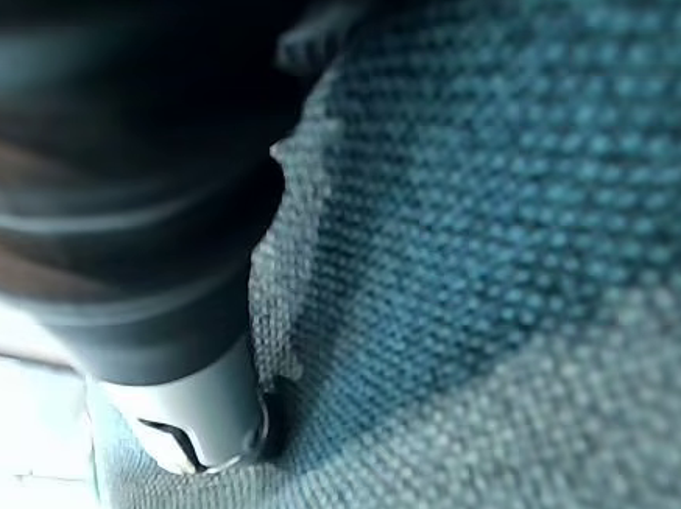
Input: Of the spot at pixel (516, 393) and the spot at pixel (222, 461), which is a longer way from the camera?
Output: the spot at pixel (222, 461)
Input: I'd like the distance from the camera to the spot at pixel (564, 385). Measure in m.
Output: about 0.068 metres
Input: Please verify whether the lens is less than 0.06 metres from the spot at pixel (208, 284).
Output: no
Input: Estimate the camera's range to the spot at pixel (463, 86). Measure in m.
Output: about 0.073 metres
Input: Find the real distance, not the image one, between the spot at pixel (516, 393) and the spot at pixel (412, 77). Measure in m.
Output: about 0.048 metres
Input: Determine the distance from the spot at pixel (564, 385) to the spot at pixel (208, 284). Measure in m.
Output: about 0.054 metres
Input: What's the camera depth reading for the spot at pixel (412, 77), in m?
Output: about 0.075 metres
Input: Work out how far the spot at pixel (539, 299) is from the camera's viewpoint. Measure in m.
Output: about 0.070 metres
